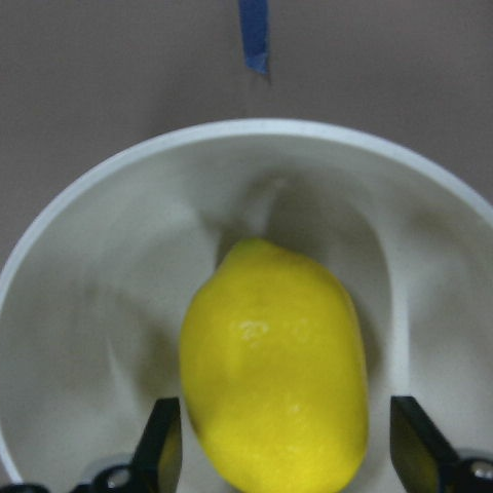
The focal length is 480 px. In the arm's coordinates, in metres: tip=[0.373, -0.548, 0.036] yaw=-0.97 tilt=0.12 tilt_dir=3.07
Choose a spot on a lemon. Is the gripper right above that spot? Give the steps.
Lemon: at (272, 370)
Where the gripper would land: (283, 418)
Offset right in the image ≈ -0.003 m
Offset up in the image ≈ 0.027 m
Image right, in the arm's axes = (cos(yaw), sin(yaw)) = (cos(-0.97), sin(-0.97)) = (0.565, -0.825)
Image up, in the arm's axes = (-sin(yaw), cos(yaw)) = (0.825, 0.565)
Move = offset right * image right + offset up * image up = -0.003 * (0.565, -0.825) + 0.027 * (0.825, 0.565) = (0.021, 0.018) m
New position = tip + move = (0.373, -0.548) + (0.021, 0.018) = (0.394, -0.530) m
Length of the move = sqrt(0.021^2 + 0.018^2) = 0.028 m
Lined up (within 0.02 m)? 0.028 >= 0.02, so no
